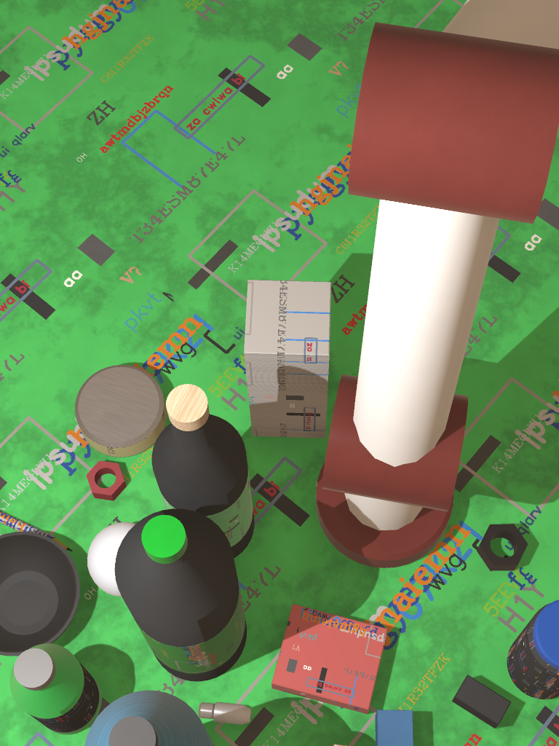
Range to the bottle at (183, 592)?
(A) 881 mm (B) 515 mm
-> A
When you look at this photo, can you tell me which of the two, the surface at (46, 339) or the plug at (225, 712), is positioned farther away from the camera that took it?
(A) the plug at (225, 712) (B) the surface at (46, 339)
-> B
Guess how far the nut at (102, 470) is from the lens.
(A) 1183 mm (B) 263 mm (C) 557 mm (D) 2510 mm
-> A
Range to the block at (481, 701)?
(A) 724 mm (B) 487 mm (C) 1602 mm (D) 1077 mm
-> D
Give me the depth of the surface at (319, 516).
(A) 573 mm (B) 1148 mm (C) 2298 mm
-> B
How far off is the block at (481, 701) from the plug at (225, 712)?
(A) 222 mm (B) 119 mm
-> A
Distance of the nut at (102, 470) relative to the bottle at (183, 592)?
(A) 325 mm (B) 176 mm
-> A
